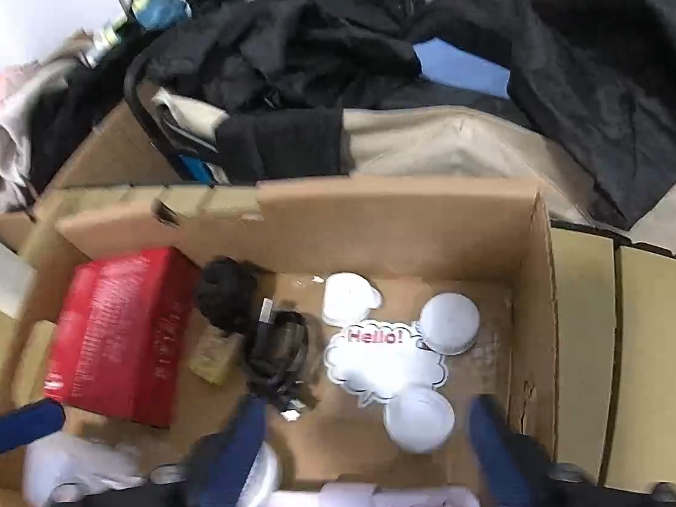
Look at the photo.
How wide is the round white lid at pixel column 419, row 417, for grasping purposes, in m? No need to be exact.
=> around 0.03 m
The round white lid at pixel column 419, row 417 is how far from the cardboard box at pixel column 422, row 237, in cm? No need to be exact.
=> around 8 cm
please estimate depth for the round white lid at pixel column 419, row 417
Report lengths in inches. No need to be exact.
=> around 6 in
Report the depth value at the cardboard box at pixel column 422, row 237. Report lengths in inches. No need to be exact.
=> around 6 in
